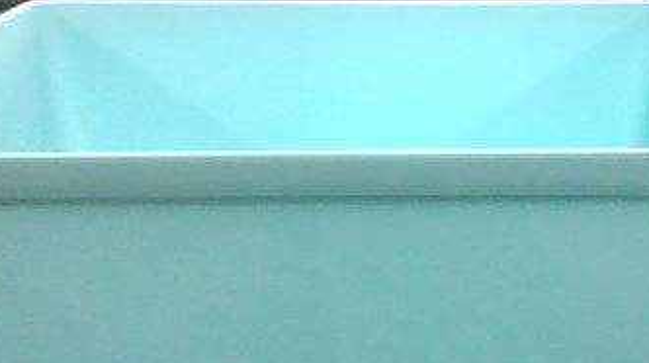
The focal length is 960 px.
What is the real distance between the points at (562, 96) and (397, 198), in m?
0.245
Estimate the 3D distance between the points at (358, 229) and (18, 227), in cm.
9.8
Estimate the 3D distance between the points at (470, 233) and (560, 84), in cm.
23.6
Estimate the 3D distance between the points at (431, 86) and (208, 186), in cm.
24.5
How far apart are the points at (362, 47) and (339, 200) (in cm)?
23.2
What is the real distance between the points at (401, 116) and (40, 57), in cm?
18.4
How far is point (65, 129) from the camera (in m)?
0.498
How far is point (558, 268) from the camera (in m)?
0.281
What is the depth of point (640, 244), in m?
0.278
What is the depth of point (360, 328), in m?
0.293
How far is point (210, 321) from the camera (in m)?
0.291
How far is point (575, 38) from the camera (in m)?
0.483
